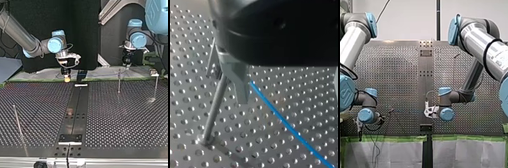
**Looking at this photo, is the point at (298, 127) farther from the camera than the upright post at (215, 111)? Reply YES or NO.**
YES

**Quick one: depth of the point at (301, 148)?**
32.6 centimeters, roughly.

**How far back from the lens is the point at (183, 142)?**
About 28.8 centimeters from the camera.

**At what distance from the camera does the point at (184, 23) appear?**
I'd say 41.4 centimeters.

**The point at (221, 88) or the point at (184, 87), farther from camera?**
The point at (184, 87) is deeper.

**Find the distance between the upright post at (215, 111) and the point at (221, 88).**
Around 3.6 centimeters.

